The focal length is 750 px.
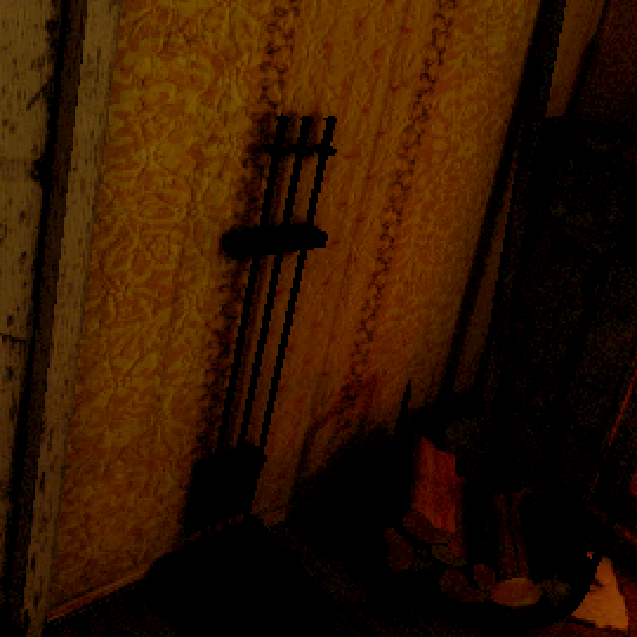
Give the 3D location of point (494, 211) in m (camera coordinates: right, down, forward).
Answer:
(0.55, -0.34, 2.28)

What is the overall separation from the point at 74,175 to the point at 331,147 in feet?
1.86

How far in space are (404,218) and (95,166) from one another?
94 cm

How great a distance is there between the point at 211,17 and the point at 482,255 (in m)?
1.28

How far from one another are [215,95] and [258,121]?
13cm

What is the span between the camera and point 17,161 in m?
1.26

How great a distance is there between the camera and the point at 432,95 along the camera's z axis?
6.05 ft

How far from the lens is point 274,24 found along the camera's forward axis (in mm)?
1445

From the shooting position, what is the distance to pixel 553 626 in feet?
7.05

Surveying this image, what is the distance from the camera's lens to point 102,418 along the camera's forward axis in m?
1.67

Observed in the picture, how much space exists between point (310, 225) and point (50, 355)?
60 centimetres

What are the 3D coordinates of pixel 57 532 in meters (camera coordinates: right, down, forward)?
(-0.53, 0.42, 1.67)

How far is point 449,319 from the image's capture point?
2396 millimetres

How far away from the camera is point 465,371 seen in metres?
2.62

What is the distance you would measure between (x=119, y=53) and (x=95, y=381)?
2.21ft

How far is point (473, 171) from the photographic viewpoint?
211cm

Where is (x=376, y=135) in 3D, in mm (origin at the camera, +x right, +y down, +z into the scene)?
(144, -454, 1784)

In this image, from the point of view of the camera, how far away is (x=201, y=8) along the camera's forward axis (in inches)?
52.3
